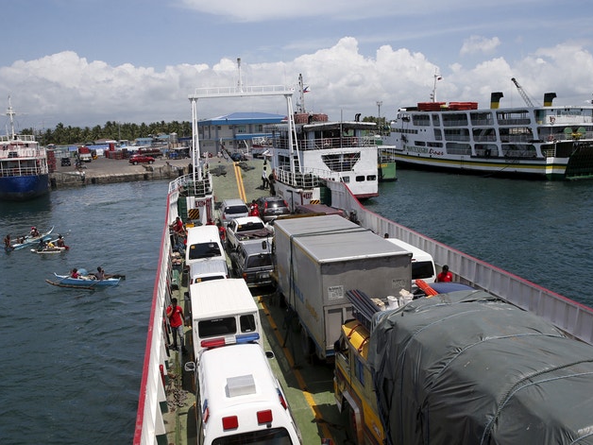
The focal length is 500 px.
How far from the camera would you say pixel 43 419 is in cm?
1430

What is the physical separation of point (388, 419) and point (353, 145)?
3998cm

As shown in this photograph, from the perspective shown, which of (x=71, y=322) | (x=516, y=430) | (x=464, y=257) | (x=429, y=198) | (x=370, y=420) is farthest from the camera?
(x=429, y=198)

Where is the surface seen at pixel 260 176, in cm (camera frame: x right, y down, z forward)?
(-305, -391, 4245)

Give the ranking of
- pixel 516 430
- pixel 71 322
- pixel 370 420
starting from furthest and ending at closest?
pixel 71 322 → pixel 370 420 → pixel 516 430

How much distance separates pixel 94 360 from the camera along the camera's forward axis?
1758 cm

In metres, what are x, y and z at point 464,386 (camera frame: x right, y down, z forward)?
(1.71, 1.67, 5.04)

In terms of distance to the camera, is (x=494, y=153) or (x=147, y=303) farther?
(x=494, y=153)

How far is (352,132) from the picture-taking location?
4612 centimetres

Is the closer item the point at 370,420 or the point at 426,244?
the point at 370,420

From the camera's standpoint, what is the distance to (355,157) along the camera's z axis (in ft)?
149

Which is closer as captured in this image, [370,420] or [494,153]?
[370,420]

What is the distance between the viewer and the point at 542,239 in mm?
31452

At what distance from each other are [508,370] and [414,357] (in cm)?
130

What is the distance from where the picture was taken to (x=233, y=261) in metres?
19.6

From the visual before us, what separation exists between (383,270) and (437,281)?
425 cm

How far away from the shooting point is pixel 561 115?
2259 inches

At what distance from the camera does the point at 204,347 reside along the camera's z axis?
10.4 metres

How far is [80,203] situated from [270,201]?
37.8 m

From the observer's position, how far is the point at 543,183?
56143 millimetres

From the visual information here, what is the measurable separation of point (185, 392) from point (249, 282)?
6.08m

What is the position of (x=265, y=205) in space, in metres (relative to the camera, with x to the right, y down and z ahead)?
(-1.62, -0.91, 26.83)

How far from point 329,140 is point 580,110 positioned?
112 feet
